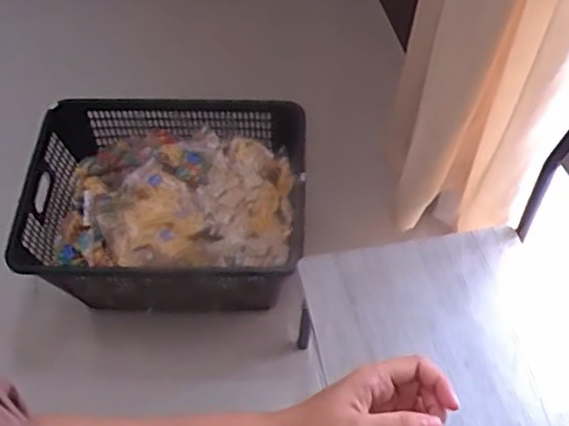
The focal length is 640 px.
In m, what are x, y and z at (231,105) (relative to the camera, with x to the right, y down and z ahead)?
(-0.121, -0.247, 1.465)

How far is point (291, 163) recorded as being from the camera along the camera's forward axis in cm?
146.8

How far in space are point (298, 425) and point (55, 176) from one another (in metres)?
1.212

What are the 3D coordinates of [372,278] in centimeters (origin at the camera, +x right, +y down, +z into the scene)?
(14.9, 11.1, 107.0)

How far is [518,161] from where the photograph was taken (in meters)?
1.063

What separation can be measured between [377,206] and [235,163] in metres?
0.368

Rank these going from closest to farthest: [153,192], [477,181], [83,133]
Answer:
[477,181] < [153,192] < [83,133]

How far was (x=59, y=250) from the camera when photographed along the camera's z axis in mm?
1434

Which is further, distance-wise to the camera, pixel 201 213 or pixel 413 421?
pixel 201 213

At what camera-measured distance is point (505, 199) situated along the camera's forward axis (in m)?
1.136

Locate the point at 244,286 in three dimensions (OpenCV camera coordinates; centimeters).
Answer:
(-8.6, 16.0, 138.3)

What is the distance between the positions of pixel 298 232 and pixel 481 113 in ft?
1.559

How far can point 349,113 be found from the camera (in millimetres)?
1803

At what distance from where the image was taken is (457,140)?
1242 mm

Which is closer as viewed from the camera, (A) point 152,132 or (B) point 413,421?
(B) point 413,421

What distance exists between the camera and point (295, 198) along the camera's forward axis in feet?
4.694

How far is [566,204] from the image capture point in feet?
4.491

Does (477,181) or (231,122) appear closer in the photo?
(477,181)

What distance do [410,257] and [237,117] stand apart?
607mm

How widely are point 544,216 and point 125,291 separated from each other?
3.042ft

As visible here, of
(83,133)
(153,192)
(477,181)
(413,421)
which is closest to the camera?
(413,421)

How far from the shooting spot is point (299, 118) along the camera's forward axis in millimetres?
1443

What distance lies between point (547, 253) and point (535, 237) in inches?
1.73
